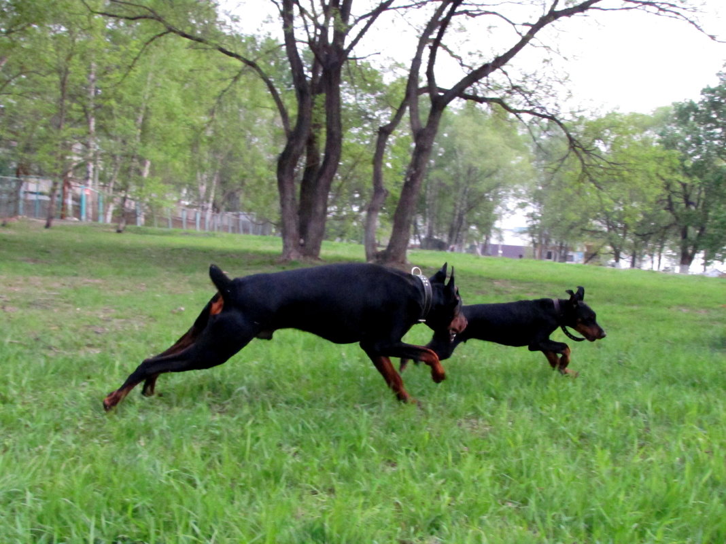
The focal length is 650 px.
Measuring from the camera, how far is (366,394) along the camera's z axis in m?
5.01

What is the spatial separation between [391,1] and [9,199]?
1980cm

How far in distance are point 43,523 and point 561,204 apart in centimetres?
4745

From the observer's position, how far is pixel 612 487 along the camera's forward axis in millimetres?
3193

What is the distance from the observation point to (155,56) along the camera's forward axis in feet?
79.9

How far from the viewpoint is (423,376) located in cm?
574

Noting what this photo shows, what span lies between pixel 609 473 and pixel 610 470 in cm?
4

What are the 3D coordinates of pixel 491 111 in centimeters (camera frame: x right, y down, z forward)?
(355, -444, 1795)

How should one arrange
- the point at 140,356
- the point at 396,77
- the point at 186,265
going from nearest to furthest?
the point at 140,356
the point at 186,265
the point at 396,77

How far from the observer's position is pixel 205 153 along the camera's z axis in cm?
3422

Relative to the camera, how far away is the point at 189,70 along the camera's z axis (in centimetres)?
1939

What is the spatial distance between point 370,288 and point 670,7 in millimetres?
12712

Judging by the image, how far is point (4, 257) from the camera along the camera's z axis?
14047 millimetres

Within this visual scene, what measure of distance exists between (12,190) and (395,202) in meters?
16.1

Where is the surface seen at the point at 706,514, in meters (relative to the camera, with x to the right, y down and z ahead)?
(1.57, 1.11, 2.98)

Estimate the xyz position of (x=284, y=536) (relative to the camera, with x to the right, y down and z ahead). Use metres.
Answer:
(-0.32, 1.09, 2.67)

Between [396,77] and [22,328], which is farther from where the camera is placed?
[396,77]

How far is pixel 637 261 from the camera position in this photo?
5178 cm

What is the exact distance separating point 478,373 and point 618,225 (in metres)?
46.6

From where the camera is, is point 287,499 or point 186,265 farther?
point 186,265

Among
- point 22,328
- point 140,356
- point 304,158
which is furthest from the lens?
point 304,158

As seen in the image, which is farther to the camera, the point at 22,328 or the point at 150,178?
the point at 150,178

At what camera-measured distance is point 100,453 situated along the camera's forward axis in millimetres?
3469
